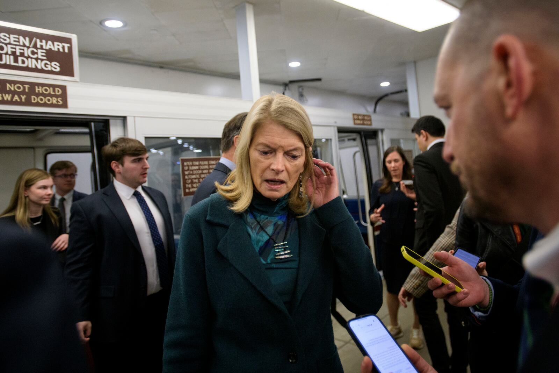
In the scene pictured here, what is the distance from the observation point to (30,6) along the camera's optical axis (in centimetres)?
377

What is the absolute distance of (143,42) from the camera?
16.3 ft

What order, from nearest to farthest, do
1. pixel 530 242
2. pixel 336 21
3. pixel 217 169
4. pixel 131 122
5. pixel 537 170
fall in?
1. pixel 537 170
2. pixel 530 242
3. pixel 217 169
4. pixel 131 122
5. pixel 336 21

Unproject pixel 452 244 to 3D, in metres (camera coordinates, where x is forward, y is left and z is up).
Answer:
(2.24, -1.08, -0.36)

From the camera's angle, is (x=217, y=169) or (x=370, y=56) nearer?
(x=217, y=169)

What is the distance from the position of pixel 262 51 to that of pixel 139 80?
6.59ft

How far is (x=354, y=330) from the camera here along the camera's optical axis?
121 centimetres

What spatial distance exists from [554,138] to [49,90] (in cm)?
298

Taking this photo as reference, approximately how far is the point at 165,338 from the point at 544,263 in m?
1.20

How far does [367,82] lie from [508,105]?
27.8 ft

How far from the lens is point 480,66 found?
0.55 m

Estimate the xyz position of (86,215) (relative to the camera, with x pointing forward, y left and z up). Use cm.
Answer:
(249, 134, -20)

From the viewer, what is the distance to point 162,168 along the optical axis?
3.37 m

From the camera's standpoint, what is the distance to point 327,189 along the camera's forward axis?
1.45 meters

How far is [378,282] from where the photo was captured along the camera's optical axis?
1.43 meters

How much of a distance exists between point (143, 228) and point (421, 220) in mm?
2232

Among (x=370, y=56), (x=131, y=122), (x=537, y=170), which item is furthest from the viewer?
(x=370, y=56)

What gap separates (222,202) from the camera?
56.2 inches

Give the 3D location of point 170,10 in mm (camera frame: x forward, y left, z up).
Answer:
(4066, 1230, 1991)

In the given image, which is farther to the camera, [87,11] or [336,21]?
[336,21]

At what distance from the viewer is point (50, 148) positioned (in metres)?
5.22

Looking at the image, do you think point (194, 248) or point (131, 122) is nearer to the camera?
point (194, 248)
